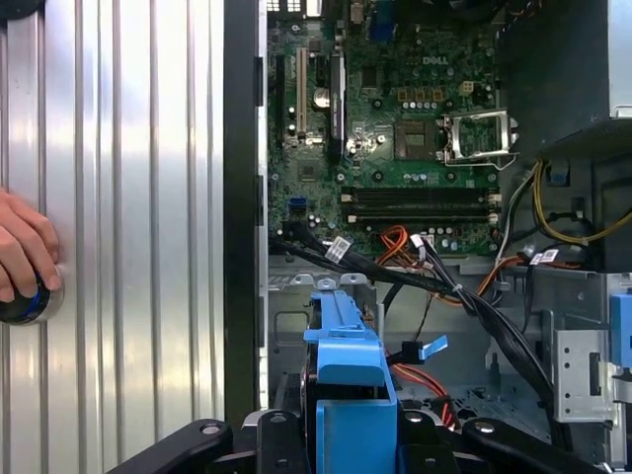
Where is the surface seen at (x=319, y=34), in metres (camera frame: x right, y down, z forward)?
(0.006, -0.215, 0.404)

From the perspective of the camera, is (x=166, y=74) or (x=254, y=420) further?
(x=166, y=74)

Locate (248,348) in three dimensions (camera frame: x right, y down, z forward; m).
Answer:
(-0.040, 0.065, 0.240)

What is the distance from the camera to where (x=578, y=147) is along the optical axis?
0.342 meters

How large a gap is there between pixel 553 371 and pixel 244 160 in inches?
9.77

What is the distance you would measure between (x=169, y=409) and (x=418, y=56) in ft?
1.484

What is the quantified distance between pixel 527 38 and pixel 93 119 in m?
0.441

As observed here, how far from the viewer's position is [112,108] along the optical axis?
41.5 cm

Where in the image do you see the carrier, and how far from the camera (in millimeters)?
(348,360), 111 millimeters

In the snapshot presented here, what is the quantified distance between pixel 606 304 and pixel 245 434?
0.259m

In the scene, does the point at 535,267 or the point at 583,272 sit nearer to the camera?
the point at 583,272

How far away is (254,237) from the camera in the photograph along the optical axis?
9.52 inches

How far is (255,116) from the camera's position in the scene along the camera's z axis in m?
0.246

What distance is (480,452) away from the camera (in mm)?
106

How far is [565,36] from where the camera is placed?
309 mm

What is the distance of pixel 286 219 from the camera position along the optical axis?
0.396 m

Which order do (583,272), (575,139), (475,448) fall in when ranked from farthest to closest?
(575,139)
(583,272)
(475,448)

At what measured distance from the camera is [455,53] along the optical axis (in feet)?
1.328
